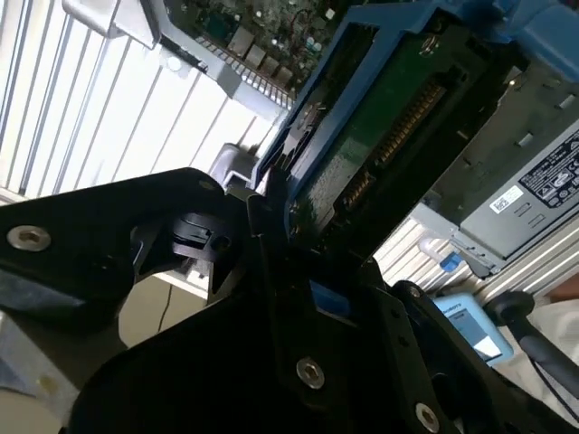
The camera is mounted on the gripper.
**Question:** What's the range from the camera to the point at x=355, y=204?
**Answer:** 10.4 cm

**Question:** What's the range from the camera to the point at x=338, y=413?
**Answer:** 6.5 cm

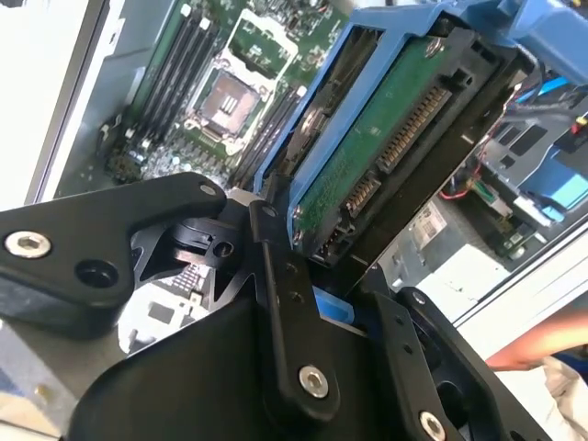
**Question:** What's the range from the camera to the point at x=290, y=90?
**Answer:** 40.5 cm

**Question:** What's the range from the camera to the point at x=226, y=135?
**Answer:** 43.4 cm

